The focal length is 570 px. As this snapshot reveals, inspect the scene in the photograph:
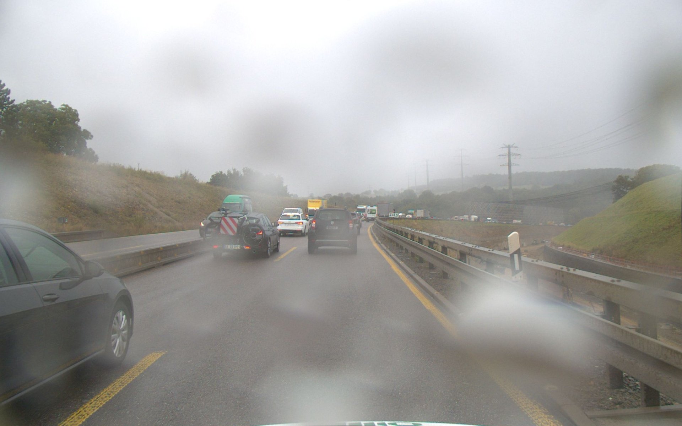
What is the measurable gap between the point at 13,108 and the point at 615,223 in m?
79.8

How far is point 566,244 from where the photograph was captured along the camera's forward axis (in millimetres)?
6595

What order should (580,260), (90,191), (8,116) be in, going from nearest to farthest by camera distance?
(580,260) → (90,191) → (8,116)

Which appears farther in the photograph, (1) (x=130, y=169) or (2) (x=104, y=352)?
(1) (x=130, y=169)

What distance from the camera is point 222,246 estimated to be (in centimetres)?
1685

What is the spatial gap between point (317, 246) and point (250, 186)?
4038mm

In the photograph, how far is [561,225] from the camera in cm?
659

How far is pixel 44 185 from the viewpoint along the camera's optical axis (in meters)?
44.8

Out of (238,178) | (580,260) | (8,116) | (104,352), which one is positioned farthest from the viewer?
(8,116)

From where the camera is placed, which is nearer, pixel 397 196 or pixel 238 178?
pixel 238 178

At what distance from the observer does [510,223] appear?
673 centimetres

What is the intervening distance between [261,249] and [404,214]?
15161mm

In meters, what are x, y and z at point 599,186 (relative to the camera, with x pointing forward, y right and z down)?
(6.50, 2.87, -0.25)

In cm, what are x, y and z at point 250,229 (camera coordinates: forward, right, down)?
(1706, -284, 55)

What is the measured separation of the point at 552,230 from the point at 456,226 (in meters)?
1.09

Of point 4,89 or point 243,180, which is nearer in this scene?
point 243,180

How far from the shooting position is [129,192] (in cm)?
6039

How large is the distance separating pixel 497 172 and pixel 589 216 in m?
1.14

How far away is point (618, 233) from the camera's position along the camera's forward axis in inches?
255

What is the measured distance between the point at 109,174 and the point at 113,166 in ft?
13.5

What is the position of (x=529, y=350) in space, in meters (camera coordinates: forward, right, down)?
(6.48, 2.06, 1.52)

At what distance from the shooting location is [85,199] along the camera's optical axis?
4669cm

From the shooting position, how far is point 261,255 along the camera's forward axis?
17.4 meters
